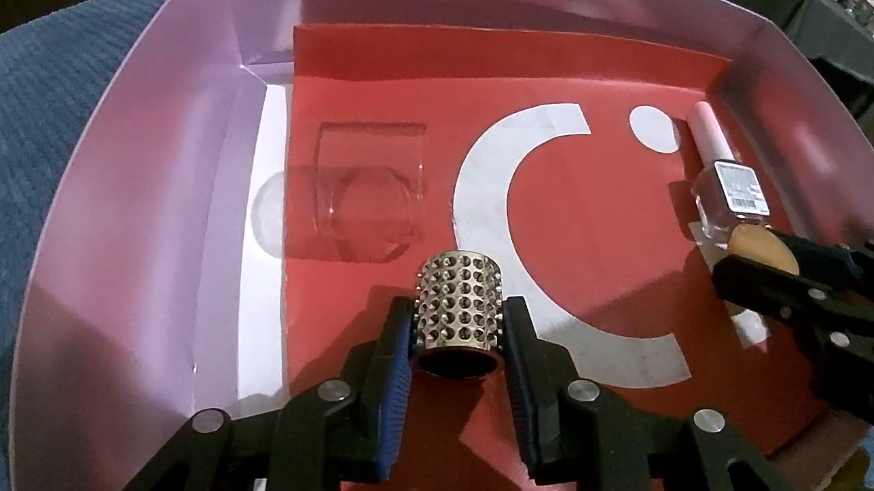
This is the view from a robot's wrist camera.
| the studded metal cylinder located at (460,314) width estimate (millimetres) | 22 |
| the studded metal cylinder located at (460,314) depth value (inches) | 4.1 |
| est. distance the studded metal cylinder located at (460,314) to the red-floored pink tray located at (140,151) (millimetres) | 99 |
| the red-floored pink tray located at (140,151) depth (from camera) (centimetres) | 9.2 |
